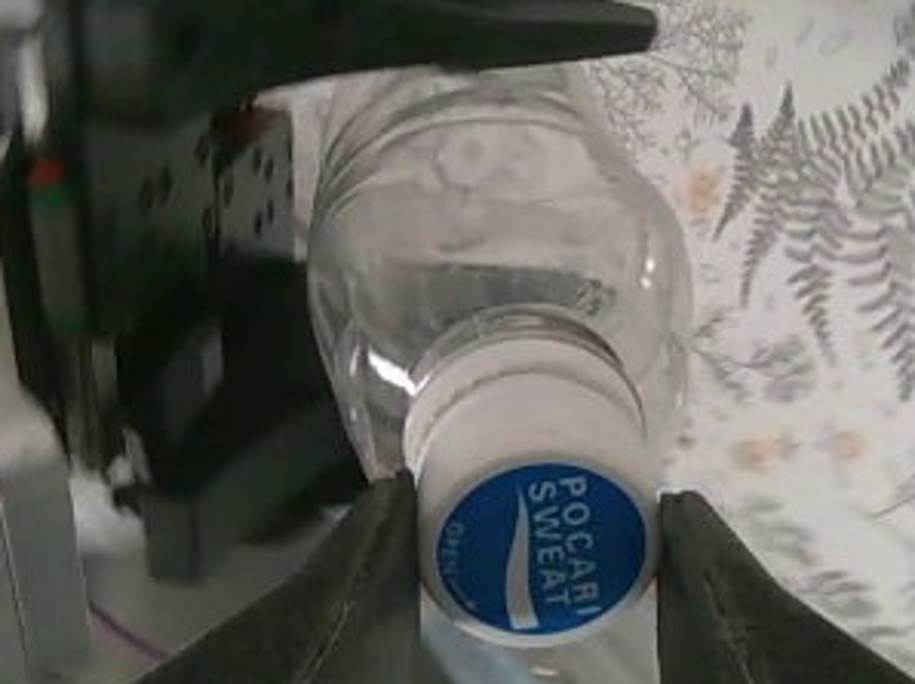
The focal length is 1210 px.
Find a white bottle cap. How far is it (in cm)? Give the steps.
Position in the image: (535, 464)
Endpoints: (419, 503), (657, 474)
Span in the image = √((657 - 419)² + (503 - 474)²) = 240 px
Real span ≈ 2.9 cm
Depth = focal length · real span / span in the image = 1210 · 2.9 / 240 = 14.6 cm
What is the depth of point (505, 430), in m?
0.145
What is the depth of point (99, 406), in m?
0.210
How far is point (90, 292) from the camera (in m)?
0.193
